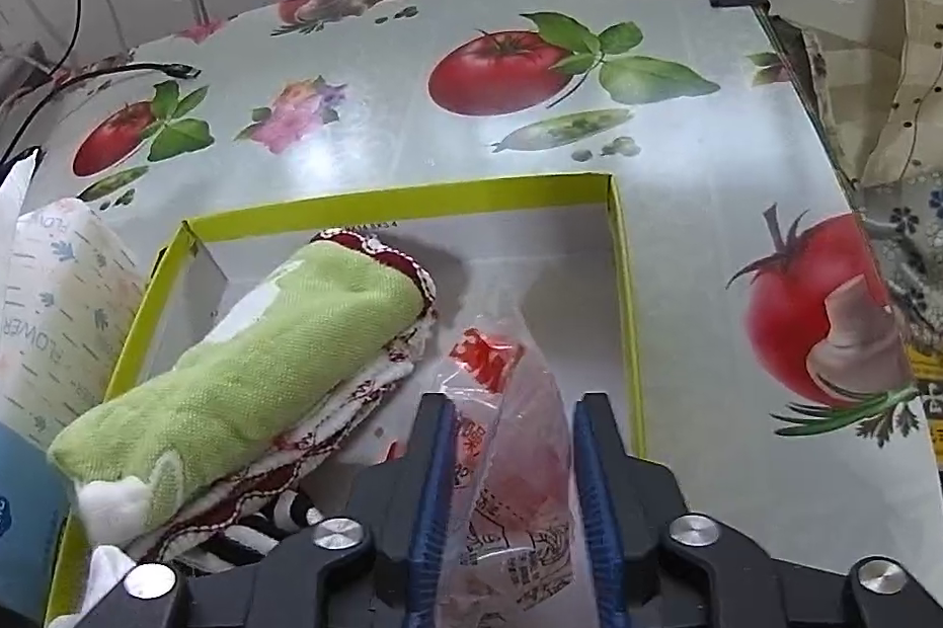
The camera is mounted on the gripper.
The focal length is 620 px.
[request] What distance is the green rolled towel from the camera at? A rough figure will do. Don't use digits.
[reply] Eleven centimetres.
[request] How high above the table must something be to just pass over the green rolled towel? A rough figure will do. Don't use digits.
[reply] Six centimetres.
